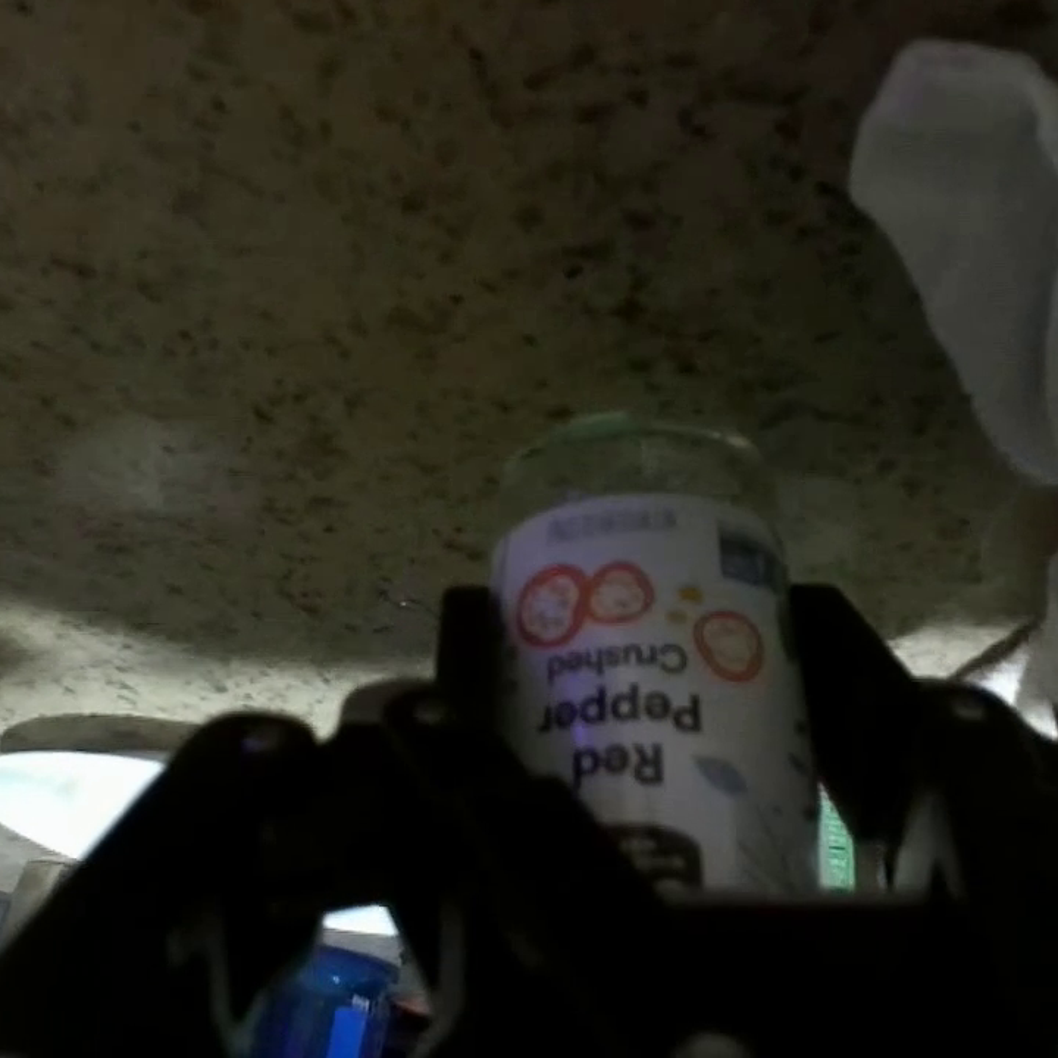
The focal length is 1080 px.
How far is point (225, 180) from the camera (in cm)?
15.6
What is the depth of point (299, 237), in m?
0.163
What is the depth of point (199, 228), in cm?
16.5
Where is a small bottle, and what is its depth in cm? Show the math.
Position in the image: (654, 710)
Edge pixels: (509, 682), (788, 642)
Span in pixels = sqrt((788 - 509)^2 + (682 - 642)^2) = 282 px
Physical span: about 3.7 cm
Depth = focal length * physical span / span in pixels = 1080 * 3.7 / 282 = 14.2 cm
